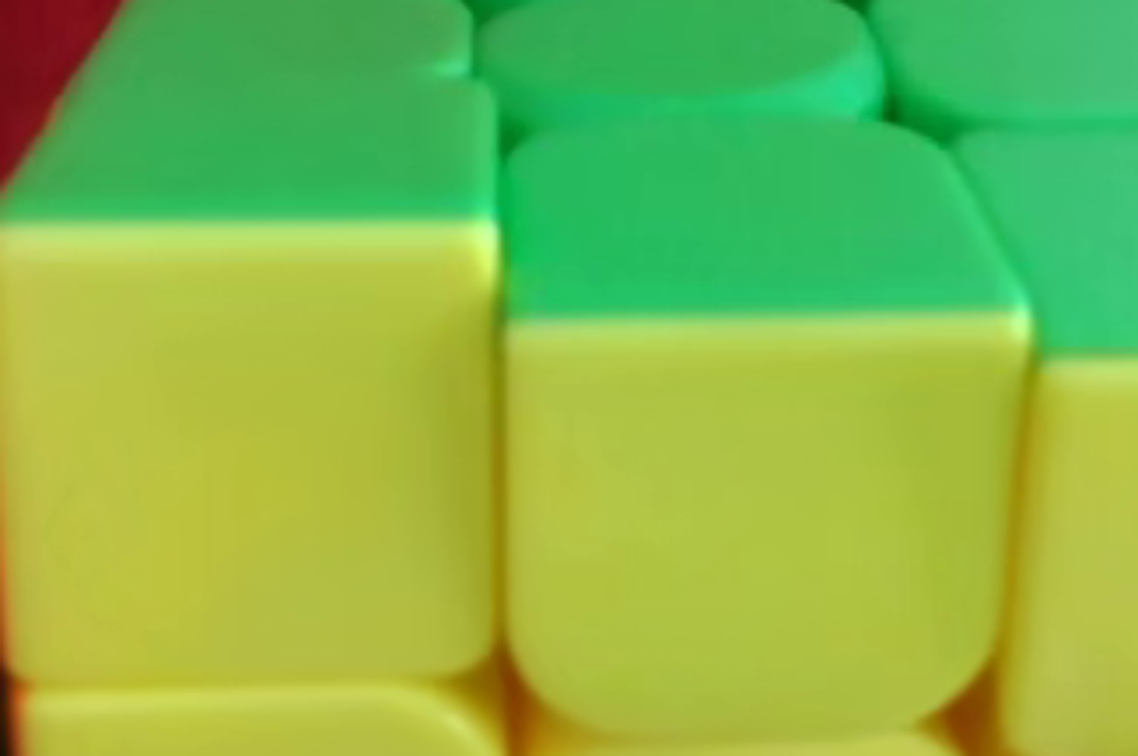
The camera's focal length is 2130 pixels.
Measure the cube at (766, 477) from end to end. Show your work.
Actual size ≈ 2.3 cm
Opposite edges: (766, 120), (766, 736)
Size in the image = 736 - 120 = 616 px
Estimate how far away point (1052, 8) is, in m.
0.097
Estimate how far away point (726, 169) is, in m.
0.080
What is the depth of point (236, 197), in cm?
7.3
